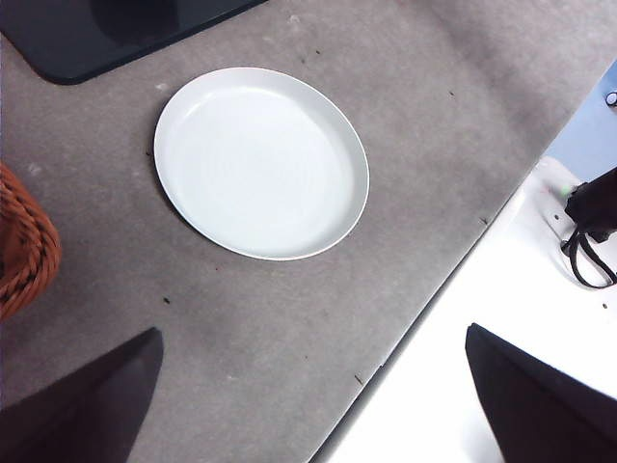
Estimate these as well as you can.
- fingertip-to-empty plate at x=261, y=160 lateral offset: 5 centimetres left.
- gripper advance to level with the empty plate: 28 centimetres.
